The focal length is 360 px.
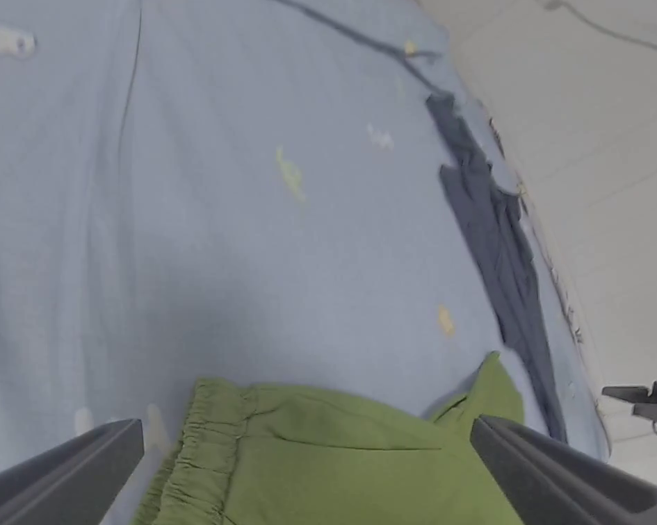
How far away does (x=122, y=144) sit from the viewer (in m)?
0.193

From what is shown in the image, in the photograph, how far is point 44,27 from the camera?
0.175 meters

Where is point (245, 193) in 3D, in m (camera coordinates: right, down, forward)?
(-0.059, -0.049, 0.248)

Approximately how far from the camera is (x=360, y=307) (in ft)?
0.943

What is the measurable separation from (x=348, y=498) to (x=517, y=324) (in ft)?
1.376

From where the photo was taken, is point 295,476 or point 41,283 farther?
point 295,476

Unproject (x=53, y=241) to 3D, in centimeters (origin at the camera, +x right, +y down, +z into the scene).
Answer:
(-13.3, -1.0, 14.6)

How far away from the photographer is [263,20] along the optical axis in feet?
1.235

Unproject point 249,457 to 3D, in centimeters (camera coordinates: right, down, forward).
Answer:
(-3.8, 9.5, 16.0)

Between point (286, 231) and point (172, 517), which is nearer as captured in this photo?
point (172, 517)

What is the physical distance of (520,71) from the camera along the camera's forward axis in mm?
984

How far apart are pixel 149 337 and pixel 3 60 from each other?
0.194m

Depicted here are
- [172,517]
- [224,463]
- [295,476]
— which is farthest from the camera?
[295,476]

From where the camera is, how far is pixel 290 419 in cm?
18.5

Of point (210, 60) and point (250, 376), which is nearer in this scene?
point (250, 376)

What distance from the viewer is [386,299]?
31.5 cm

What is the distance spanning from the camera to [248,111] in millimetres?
287

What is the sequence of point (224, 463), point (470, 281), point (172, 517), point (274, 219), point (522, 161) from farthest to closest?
point (522, 161) > point (470, 281) > point (274, 219) > point (224, 463) > point (172, 517)

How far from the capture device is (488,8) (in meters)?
1.065

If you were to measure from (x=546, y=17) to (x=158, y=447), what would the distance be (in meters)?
1.404

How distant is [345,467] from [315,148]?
10.61 inches

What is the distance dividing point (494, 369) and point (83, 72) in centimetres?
47.9

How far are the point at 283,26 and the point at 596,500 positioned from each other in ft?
1.648
